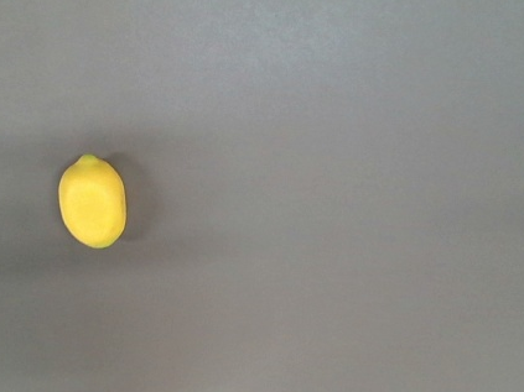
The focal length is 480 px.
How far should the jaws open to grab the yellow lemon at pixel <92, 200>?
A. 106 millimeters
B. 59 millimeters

B. 59 millimeters

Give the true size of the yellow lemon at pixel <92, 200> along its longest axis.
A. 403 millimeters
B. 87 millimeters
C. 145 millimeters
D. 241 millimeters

B. 87 millimeters

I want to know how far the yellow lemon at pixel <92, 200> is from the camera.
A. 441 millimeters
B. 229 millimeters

A. 441 millimeters

